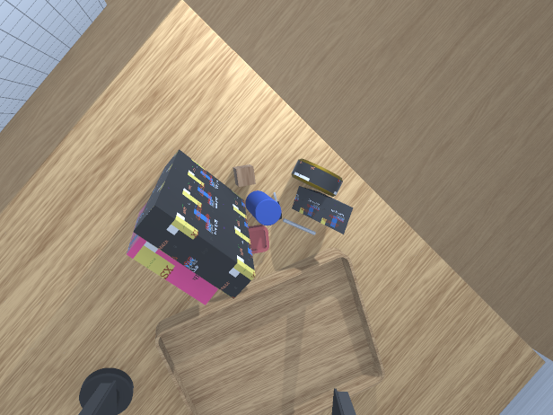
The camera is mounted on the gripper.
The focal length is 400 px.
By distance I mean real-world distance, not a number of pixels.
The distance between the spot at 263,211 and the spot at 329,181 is 11.9 cm.
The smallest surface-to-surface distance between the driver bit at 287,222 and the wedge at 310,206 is 2.2 cm.
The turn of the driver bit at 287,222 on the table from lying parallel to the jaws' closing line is 24 degrees.
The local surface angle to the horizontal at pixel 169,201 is 78 degrees.
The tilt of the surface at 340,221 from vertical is 16 degrees.
